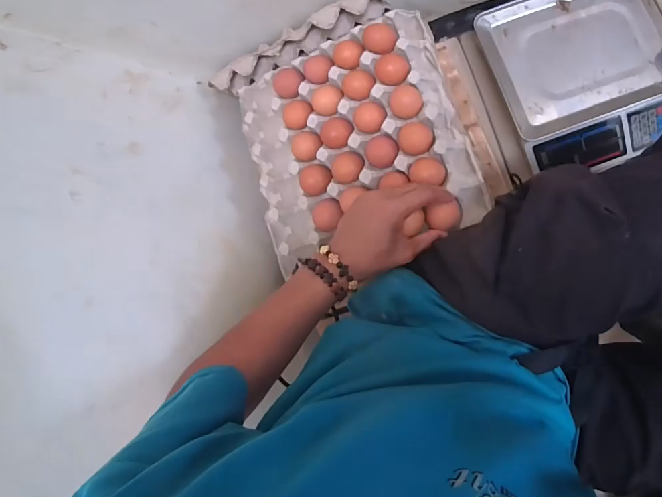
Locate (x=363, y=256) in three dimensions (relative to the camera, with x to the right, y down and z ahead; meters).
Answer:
(0.032, 0.008, 0.409)

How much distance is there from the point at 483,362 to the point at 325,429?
0.174 m

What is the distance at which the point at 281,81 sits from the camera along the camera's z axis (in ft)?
1.759

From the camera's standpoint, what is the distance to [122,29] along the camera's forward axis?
1.391ft

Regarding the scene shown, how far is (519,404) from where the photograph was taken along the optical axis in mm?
307

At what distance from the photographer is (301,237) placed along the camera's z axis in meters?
0.569

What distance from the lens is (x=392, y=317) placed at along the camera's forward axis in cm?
41.8

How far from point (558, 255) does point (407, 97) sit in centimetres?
27.5

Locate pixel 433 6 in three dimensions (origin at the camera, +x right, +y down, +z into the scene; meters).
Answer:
(0.150, -0.396, 0.577)

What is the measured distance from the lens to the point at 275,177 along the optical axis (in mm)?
585

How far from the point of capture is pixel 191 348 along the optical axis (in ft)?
1.560

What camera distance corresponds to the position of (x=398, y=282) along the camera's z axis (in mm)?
409

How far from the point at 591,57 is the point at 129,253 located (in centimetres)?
70.9

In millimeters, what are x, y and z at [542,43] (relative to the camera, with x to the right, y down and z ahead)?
(328, -334, 543)

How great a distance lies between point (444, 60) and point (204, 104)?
38.3 centimetres

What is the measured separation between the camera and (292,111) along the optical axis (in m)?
0.531

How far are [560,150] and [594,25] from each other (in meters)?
0.230
